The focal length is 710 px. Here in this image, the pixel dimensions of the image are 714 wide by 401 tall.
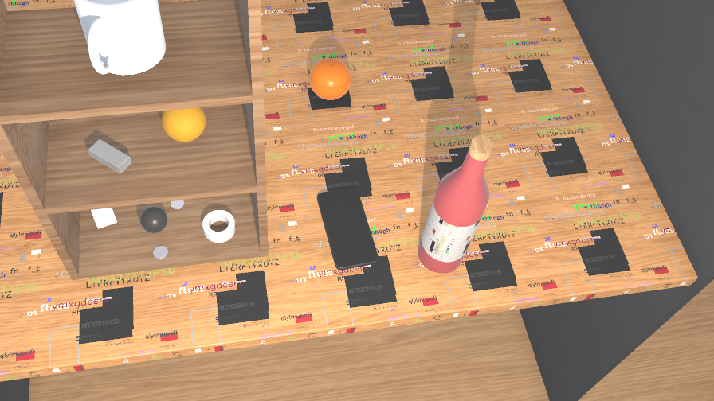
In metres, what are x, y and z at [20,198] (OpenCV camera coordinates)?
(-0.559, -0.003, 1.184)

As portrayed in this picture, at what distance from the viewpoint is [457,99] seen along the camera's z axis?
1.392 meters

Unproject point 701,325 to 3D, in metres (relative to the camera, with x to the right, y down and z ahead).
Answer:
(0.987, 0.359, 2.042)

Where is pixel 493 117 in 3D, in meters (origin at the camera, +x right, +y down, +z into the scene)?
(0.263, -0.160, 1.375)

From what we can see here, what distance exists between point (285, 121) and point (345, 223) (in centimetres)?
24.8

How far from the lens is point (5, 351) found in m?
1.043

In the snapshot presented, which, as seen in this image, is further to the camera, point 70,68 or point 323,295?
point 323,295

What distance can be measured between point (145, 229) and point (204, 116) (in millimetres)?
241

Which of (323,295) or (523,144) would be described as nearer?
(323,295)

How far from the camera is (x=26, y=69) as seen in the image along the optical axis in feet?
2.712

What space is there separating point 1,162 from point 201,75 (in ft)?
1.870

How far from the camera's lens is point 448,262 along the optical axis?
1.146 m

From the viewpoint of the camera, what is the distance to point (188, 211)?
1185 millimetres

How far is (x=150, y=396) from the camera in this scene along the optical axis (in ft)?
5.883

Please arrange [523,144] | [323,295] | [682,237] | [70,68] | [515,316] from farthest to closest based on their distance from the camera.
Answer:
[515,316], [523,144], [682,237], [323,295], [70,68]

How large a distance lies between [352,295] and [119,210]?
0.409 m

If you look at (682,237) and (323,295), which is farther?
(682,237)

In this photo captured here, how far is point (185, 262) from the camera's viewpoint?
44.61 inches

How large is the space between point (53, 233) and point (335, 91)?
557 millimetres

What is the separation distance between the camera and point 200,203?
1.195 meters

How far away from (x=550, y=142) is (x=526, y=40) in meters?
0.272

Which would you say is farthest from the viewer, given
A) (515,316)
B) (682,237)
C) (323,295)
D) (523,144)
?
(515,316)

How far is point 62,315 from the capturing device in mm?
1080
